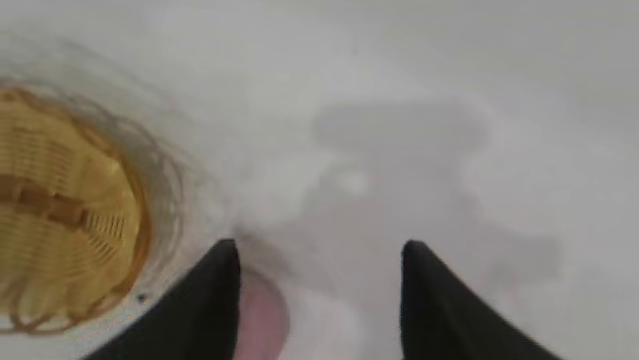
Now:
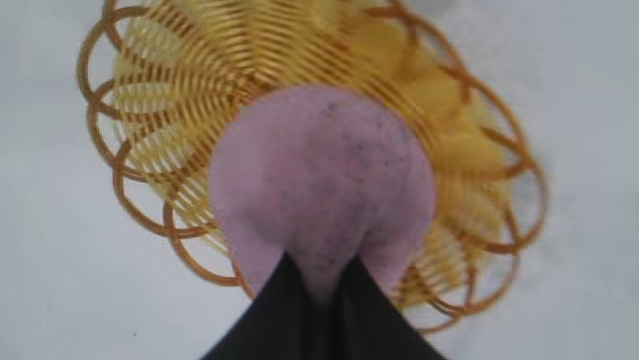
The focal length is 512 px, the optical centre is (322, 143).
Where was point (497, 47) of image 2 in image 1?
[143, 99]
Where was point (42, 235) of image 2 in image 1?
out of view
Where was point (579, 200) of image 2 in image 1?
[237, 189]
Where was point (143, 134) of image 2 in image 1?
out of view
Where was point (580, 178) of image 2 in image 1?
[232, 173]
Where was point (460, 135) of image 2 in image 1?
[97, 161]
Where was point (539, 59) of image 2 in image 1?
[174, 98]
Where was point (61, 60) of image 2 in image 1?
out of view
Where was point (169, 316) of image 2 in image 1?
out of view
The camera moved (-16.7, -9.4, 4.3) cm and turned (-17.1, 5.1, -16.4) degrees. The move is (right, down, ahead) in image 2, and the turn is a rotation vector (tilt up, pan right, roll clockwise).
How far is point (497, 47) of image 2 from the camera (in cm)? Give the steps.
In image 1: (143, 99)
Lens distortion: small
Without the rotation = (143, 99) rotated by (17.1, -5.1, 16.4) degrees = (117, -131)
Parallax in x = 117 − 497 = -380 px
Pixels from centre = 117 − 322 = -205 px
Depth = (focal length × move right − pixels from centre × move ahead) / parallax = (512 × (-16.7) − (-205) × 4.3) / (-380) = (-8550.4 − (-881.5)) / (-380) = -7668.9 / (-380) = 20.2 cm
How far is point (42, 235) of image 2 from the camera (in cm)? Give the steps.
In image 1: out of view, so can't triangulate
Estimated depth ≈ 23.1 cm
